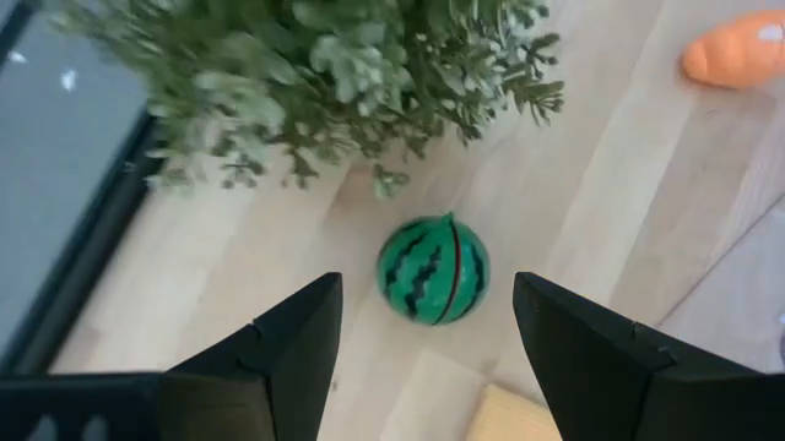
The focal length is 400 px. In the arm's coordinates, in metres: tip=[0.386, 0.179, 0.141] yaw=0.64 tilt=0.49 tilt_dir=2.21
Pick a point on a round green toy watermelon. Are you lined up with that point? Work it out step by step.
Round green toy watermelon: at (432, 270)
Where the gripper would land: (416, 287)
Gap right in the image ≈ 0.009 m
Gap up in the image ≈ 0.008 m
Image right, in the arm's axes = (cos(yaw), sin(yaw)) = (cos(0.64), sin(0.64)) = (0.802, 0.597)
Image up, in the arm's axes = (-sin(yaw), cos(yaw)) = (-0.597, 0.802)
Move = gap right × image right + gap up × image up = 0.009 × (0.802, 0.597) + 0.008 × (-0.597, 0.802) = (0.002, 0.012) m
Goal = tip + move = (0.386, 0.179) + (0.002, 0.012) = (0.388, 0.191) m
Length of the move = √(0.002² + 0.012²) = 0.012 m
Lined up (within 0.02 m)? 0.012 < 0.02, so yes
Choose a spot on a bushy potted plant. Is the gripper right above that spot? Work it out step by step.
Bushy potted plant: at (320, 79)
Where the gripper would land: (416, 287)
Gap right in the image ≈ -0.032 m
Gap up in the image ≈ 0.062 m
Image right, in the arm's axes = (cos(yaw), sin(yaw)) = (cos(0.64), sin(0.64)) = (0.802, 0.597)
Image up, in the arm's axes = (-sin(yaw), cos(yaw)) = (-0.597, 0.802)
Move = gap right × image right + gap up × image up = -0.032 × (0.802, 0.597) + 0.062 × (-0.597, 0.802) = (-0.063, 0.031) m
Goal = tip + move = (0.386, 0.179) + (-0.063, 0.031) = (0.323, 0.210) m
Length of the move = √((-0.063)² + 0.031²) = 0.070 m
Lined up (within 0.02 m)? 0.070 ≥ 0.02, so no
